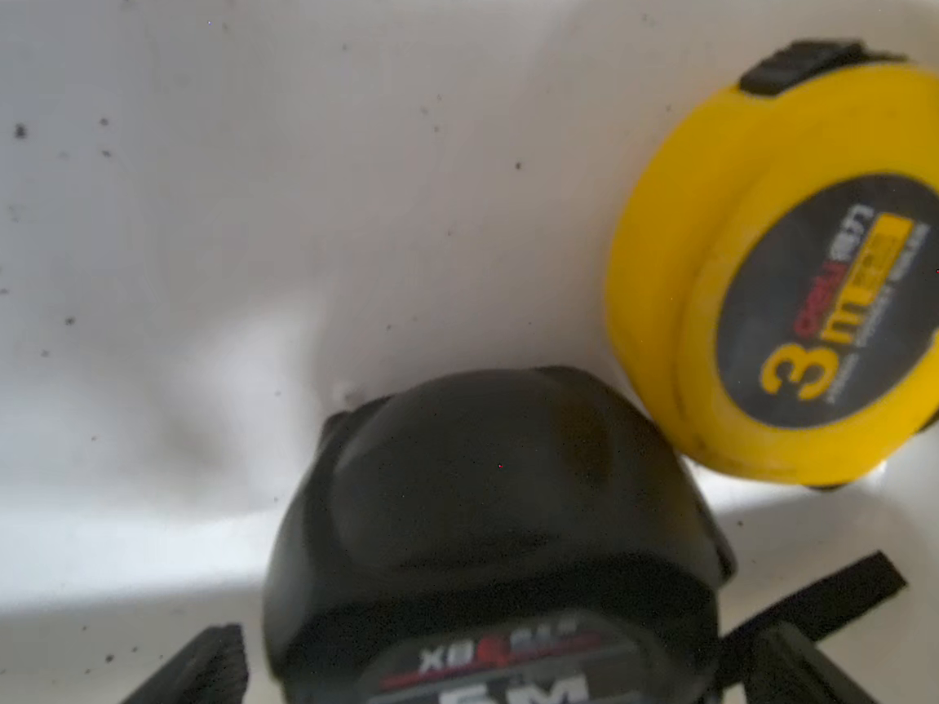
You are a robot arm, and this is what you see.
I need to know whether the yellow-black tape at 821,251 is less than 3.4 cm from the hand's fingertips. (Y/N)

N

